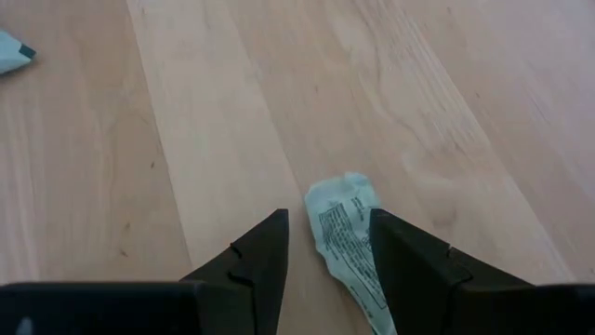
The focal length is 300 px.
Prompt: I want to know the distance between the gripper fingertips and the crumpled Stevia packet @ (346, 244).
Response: Around 13 millimeters.

